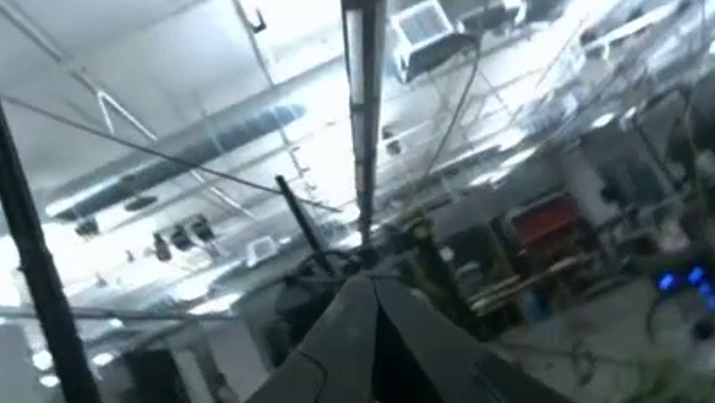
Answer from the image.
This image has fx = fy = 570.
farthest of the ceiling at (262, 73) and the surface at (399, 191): the surface at (399, 191)
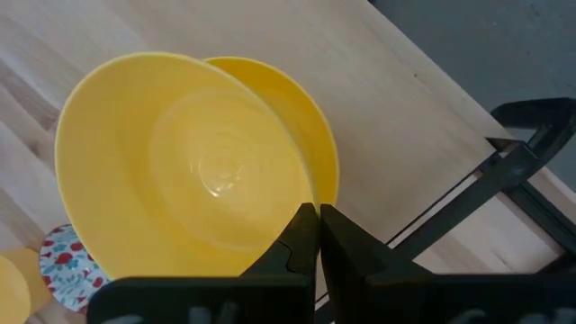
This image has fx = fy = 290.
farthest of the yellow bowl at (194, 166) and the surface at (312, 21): the surface at (312, 21)
